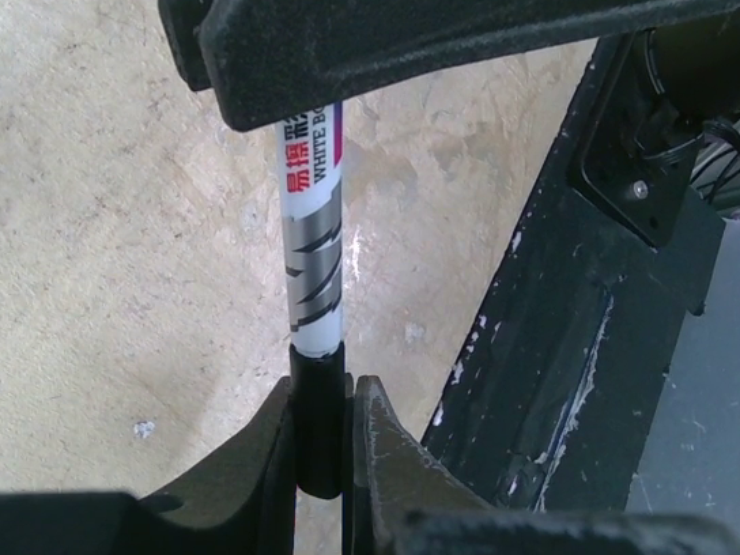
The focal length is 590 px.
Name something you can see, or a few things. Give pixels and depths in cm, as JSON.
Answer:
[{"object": "marker", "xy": [314, 249], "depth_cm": 9.4}]

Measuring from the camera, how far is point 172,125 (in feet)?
0.679

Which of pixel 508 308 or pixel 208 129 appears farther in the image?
pixel 508 308

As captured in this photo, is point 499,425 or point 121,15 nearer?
point 121,15

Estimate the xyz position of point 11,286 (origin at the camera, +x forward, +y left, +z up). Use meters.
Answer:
(0.177, 0.110, -0.003)

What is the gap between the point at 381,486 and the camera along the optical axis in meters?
0.078

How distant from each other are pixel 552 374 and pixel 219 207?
0.165 m

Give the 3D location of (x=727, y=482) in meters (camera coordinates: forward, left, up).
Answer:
(0.312, -0.193, -0.110)

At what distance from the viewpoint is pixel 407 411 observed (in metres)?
0.235

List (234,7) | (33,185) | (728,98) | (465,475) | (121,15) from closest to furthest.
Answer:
(234,7) < (33,185) < (121,15) < (465,475) < (728,98)

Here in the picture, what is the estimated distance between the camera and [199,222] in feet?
0.678

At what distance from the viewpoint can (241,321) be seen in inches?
8.22

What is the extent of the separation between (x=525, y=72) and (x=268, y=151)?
0.145m

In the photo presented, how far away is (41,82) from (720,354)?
0.347 metres

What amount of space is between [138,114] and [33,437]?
0.110m

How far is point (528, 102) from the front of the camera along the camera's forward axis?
0.290 m

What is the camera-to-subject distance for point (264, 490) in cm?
7.7

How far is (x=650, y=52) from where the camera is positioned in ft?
1.012
